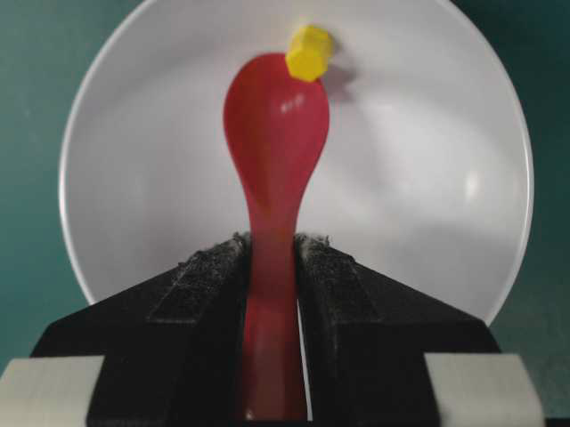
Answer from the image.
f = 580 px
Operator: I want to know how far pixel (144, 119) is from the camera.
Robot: 24 cm
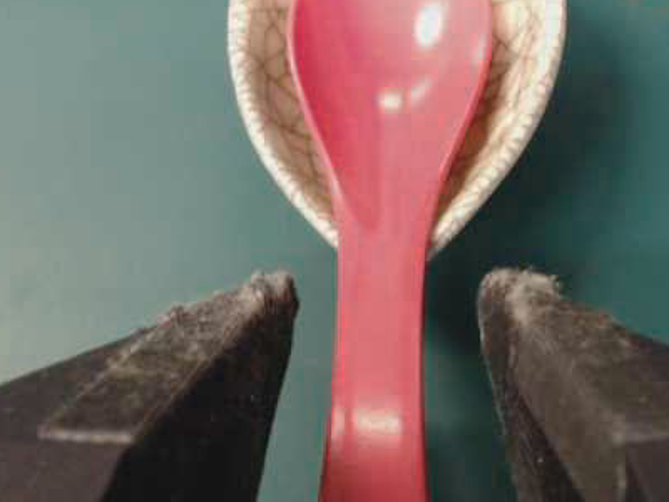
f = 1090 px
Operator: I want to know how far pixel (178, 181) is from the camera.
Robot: 22 cm
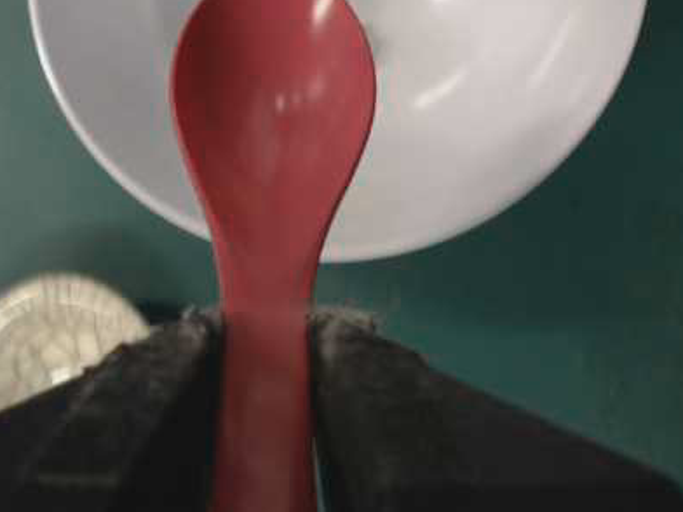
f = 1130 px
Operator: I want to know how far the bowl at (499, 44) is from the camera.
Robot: 33 cm
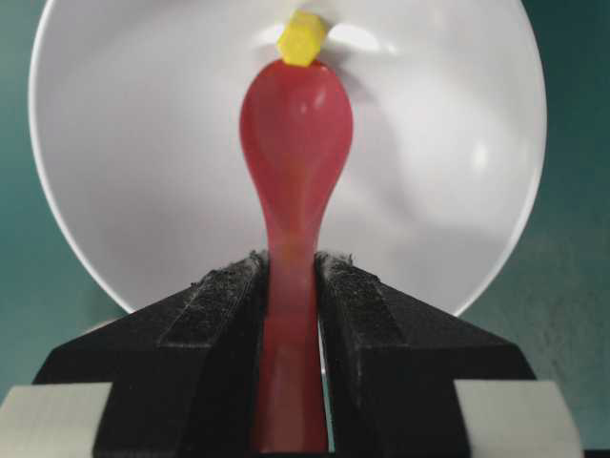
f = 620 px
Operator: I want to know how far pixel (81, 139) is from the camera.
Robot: 22 cm
